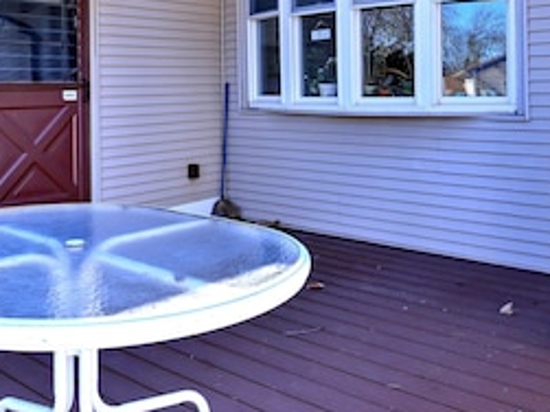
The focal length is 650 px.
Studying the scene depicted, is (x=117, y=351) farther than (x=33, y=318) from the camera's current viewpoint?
Yes

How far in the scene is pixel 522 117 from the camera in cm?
410

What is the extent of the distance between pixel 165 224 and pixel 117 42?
3050 millimetres

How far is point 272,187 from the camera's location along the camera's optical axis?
5.52 metres

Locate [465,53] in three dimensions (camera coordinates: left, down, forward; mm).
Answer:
(-1272, -1031, 4287)

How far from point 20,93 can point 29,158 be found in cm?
46

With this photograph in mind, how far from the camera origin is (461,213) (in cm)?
449

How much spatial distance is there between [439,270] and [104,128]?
8.58ft

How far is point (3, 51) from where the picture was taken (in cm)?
425

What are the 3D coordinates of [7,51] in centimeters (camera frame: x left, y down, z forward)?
(183, -106, 427)

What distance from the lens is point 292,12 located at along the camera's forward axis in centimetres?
499

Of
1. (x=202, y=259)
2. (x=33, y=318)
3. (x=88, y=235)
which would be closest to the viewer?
(x=33, y=318)

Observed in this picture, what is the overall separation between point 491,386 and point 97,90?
134 inches

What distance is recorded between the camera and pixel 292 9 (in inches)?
196

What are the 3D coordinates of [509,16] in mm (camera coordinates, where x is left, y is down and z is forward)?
(-1492, -1219, 4062)

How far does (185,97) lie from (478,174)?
250 centimetres

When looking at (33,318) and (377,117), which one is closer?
(33,318)

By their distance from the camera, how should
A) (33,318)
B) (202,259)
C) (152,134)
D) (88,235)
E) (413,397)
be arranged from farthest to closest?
1. (152,134)
2. (413,397)
3. (88,235)
4. (202,259)
5. (33,318)

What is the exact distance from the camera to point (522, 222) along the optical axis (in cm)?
424

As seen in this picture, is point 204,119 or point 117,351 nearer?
point 117,351

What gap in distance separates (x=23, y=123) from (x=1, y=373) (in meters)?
2.15

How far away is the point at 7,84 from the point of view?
428 centimetres

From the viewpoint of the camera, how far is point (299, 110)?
4.98m
